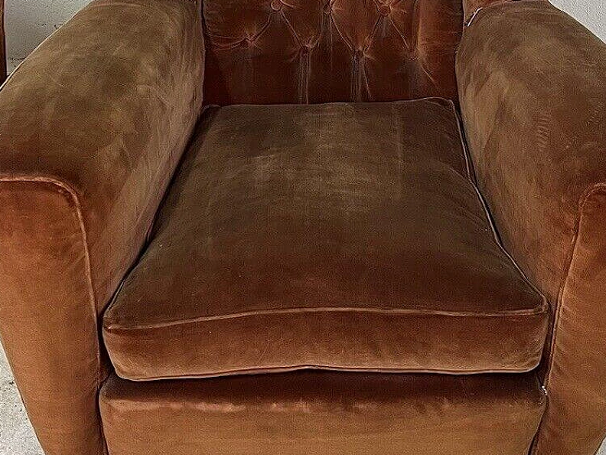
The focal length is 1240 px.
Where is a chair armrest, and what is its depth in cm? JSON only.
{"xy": [578, 207], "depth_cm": 134.5}
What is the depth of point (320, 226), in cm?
148.7
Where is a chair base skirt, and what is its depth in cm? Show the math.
Location: (324, 436)
Edges: (108, 440), (535, 433)
Span in the image = √((535 − 108)² + (440 − 433)²) = 427 px
True span ≈ 50.7 cm
Distance from the camera = focal length × true span / span in the image = 1240 × 50.7 / 427 = 147.2 cm
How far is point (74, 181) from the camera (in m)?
1.332
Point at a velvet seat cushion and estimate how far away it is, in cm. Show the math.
Location: (326, 253)
Edges: (138, 261), (503, 250)
Span in the image = √((503 − 138)² + (261 − 250)²) = 365 px
True span ≈ 42.4 cm
Distance from the camera = focal length × true span / span in the image = 1240 × 42.4 / 365 = 144.0 cm
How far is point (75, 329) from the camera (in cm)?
139.6
